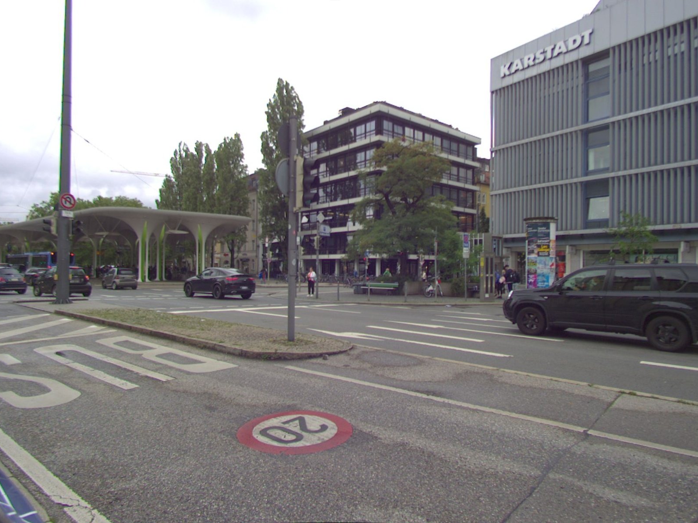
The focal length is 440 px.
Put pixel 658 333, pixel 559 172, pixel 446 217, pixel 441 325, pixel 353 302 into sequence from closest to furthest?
pixel 658 333 < pixel 441 325 < pixel 353 302 < pixel 446 217 < pixel 559 172

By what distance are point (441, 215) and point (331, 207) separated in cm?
3202

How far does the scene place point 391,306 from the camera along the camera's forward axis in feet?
61.5

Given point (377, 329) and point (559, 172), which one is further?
point (559, 172)

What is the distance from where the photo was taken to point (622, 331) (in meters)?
9.06

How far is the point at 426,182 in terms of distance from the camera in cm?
2482

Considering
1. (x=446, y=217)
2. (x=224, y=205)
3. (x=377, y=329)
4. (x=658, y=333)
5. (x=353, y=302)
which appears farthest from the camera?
(x=224, y=205)

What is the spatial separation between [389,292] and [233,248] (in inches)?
2141

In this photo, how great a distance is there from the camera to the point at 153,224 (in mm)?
41945

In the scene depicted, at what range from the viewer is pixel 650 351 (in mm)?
8243

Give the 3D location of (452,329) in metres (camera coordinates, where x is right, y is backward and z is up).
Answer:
(2.60, -11.04, -1.66)

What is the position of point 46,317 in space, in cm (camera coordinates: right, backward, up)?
(-850, -1201, -154)

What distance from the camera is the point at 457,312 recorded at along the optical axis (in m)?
16.2

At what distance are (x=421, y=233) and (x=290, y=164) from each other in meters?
18.1

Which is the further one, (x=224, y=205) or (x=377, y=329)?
(x=224, y=205)

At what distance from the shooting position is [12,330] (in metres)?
9.75

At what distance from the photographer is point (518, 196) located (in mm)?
38705

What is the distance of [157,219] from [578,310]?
39.8 meters

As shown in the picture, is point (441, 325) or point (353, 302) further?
point (353, 302)

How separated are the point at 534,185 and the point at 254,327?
32434 mm

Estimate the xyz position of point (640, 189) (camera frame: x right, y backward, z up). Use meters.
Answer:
(20.27, -30.87, 4.88)

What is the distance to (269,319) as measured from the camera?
499 inches

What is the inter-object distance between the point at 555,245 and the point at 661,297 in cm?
1388
